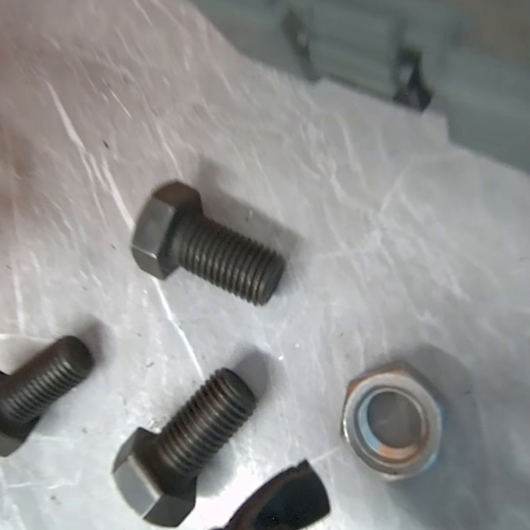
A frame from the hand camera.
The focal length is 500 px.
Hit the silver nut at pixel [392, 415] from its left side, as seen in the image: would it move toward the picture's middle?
No.
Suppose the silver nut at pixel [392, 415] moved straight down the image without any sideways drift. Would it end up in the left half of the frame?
No.
